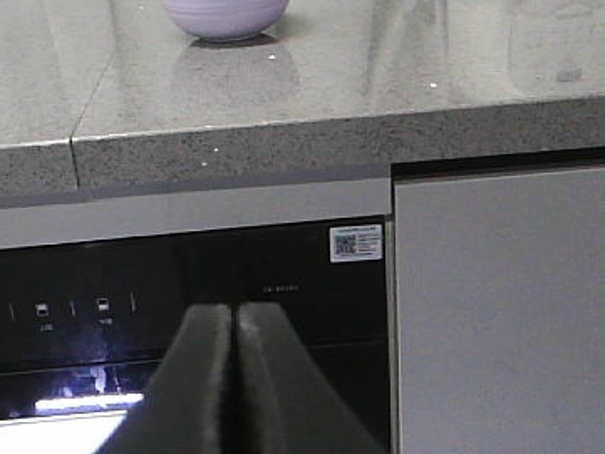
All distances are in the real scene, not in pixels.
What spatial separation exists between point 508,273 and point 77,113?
0.350 meters

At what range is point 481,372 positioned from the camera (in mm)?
701

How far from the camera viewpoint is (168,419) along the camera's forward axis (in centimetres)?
8.6

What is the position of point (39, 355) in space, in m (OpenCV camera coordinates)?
(-0.210, 0.103, 0.667)

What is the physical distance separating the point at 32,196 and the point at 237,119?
15.9 cm

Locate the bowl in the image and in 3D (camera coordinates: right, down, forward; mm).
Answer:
(223, 0), at (-69, -200, 725)

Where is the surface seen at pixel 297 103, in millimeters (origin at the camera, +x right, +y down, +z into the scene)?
(-3, -90, 606)

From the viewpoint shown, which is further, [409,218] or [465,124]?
[409,218]

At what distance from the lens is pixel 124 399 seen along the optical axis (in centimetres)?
69.2

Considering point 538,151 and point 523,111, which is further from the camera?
point 538,151

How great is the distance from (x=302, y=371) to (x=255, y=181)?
51.1 cm

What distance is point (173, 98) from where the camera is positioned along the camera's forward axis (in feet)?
2.086

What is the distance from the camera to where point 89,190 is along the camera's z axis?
1.946 ft

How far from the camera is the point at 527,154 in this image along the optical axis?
0.631m

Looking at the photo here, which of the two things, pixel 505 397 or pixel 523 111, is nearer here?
pixel 523 111

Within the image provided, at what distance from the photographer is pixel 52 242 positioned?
2.031 feet

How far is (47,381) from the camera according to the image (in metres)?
0.678

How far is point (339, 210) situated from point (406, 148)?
0.242ft
